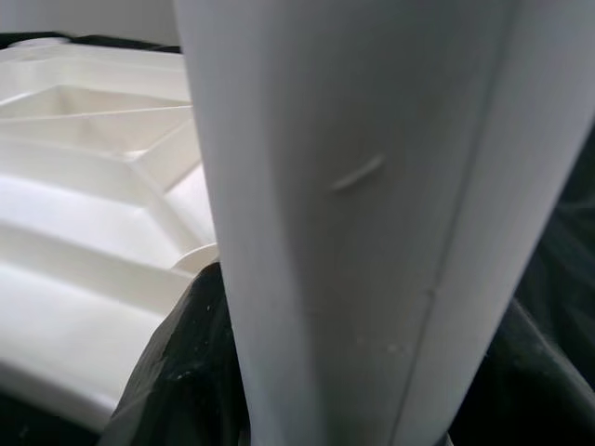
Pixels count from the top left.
[request] Quick one: depth of point (375, 74)? Tell me briefly.
[reply] About 50 mm.
[request] Work out how far point (546, 31) is from the camera's viewpoint. Tell me briefly.
[reply] The depth is 47 mm.
[request] What's the 3D distance point (466, 138) to point (470, 29)? Tell me briefly.
[reply] Approximately 14 mm.
[request] Estimate the distance that separates point (528, 122) and point (207, 296). Tell me briefly.
[reply] The distance is about 56 mm.
[request] Could you work out the distance between point (375, 74) and point (482, 70)? Tell me briefly.
[reply] About 14 mm, straight-line.
[request] camera to point (482, 70) distance pls
Tell me briefly.
[reply] Somewhere near 49 mm.
[request] Give the depth of point (528, 122) relative to the camera. Tell me briefly.
[reply] About 52 mm.
